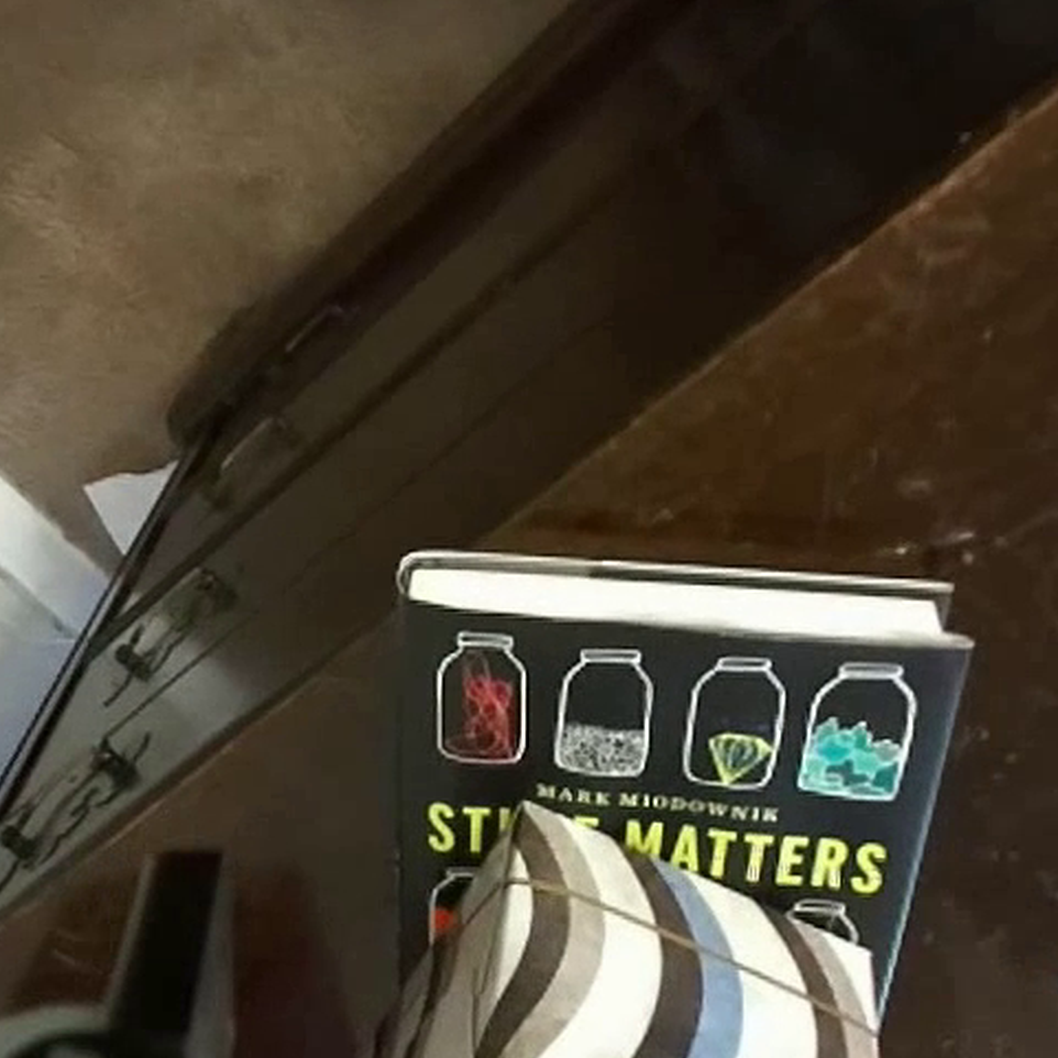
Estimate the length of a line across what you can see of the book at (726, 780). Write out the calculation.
True size: about 14.5 cm
Endpoints: (399, 758), (934, 795)
Apparent size = sqrt((934 - 399)^2 + (795 - 758)^2) = 536 px
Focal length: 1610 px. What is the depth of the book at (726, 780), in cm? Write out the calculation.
Depth = focal length * true size / apparent size = 1610 * 14.5 / 536 = 43.6 cm
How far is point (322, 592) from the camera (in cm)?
58.5
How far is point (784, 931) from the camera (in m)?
0.446
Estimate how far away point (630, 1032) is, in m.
0.389
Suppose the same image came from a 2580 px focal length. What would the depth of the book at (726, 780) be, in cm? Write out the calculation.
Depth = focal length * true size / apparent size = 2580 * 14.5 / 536 = 69.8 cm
